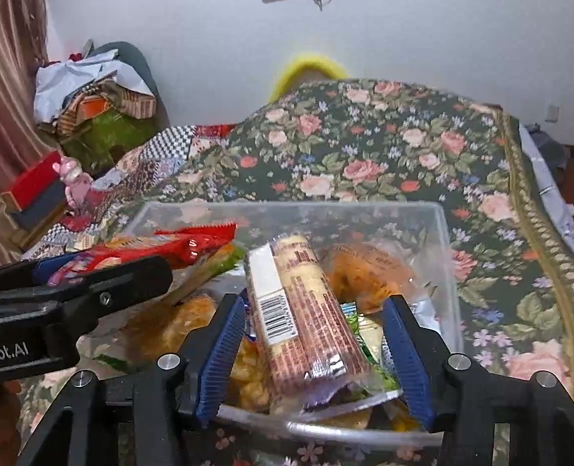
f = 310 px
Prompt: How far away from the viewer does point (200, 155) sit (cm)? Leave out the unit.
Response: 62.3

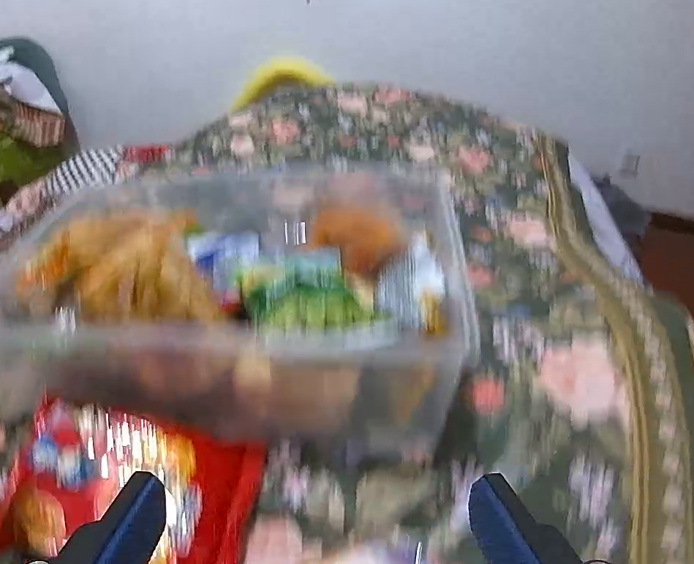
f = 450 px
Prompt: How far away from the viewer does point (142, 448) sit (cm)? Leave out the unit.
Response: 17.2

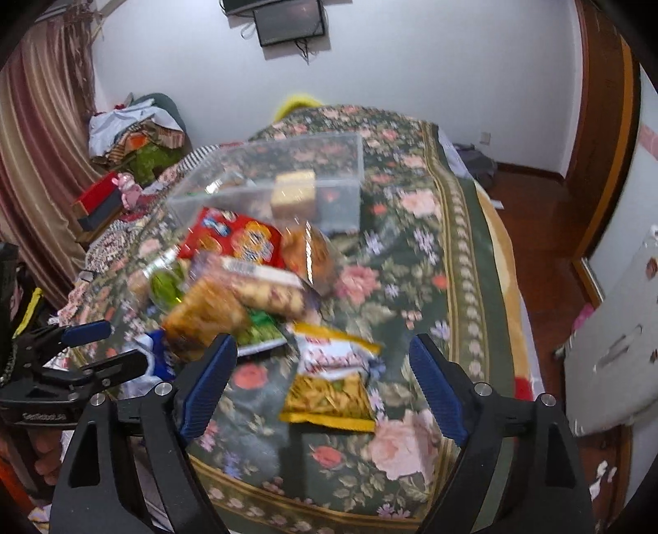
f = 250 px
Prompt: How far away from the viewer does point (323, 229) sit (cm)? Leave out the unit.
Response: 30.8

